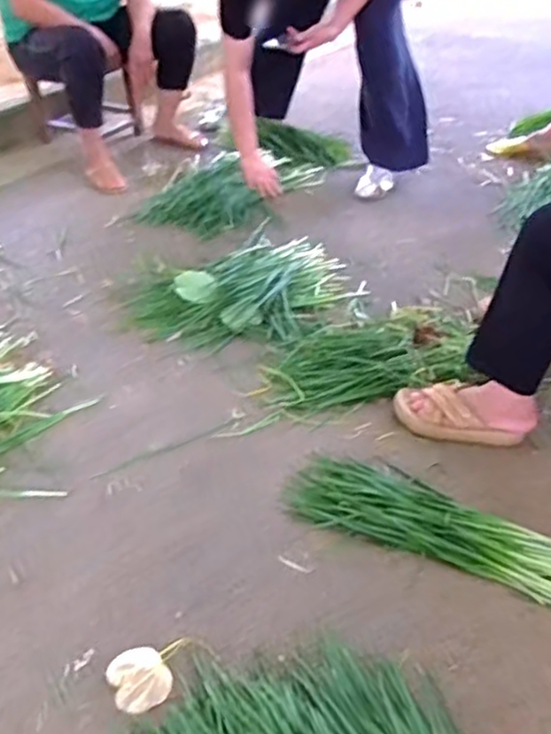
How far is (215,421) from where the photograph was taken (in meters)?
1.300

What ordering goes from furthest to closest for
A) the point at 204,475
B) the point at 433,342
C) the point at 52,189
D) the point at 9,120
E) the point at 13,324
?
the point at 9,120
the point at 52,189
the point at 13,324
the point at 433,342
the point at 204,475

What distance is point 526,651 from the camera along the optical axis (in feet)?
3.123

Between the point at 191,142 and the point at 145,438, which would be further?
the point at 191,142

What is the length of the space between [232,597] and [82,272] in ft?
3.337

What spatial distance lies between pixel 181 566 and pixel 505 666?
1.595 ft

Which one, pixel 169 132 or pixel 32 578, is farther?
pixel 169 132

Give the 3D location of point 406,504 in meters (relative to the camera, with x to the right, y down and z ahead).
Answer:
(0.212, 0.224, 1.103)

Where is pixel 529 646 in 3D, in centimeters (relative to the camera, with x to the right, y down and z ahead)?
(35.6, 39.3, 95.6)

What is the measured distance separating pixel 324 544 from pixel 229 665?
0.242 metres

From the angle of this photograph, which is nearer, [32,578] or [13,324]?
[32,578]

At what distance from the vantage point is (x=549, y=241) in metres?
1.025

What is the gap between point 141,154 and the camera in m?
2.225

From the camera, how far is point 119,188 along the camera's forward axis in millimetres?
2078

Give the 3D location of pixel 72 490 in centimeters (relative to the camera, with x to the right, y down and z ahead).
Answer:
(-35.1, 21.3, 115.0)

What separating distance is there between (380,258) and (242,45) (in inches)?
27.78

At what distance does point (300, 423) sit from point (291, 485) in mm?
154

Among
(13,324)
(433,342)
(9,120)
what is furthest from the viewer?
(9,120)

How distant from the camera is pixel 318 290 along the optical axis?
162.9 cm

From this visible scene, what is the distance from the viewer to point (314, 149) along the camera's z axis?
88.35 inches

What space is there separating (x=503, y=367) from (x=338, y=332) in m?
0.425

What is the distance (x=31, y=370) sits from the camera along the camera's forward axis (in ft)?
4.525

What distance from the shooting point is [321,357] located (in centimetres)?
139.6
